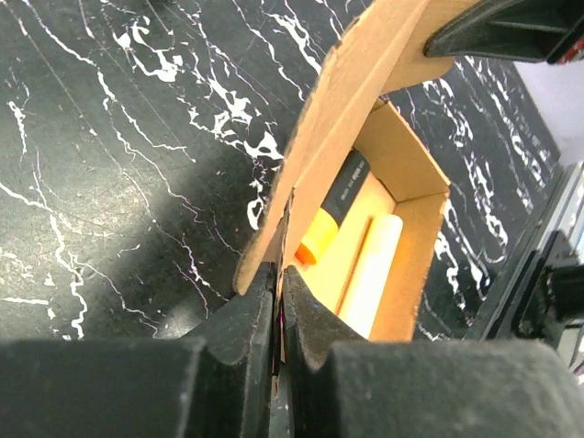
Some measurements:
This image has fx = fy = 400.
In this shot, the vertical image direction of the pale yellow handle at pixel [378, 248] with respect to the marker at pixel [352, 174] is down.
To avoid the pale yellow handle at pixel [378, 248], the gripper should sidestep left.
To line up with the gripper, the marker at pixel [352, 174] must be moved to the left in this image.
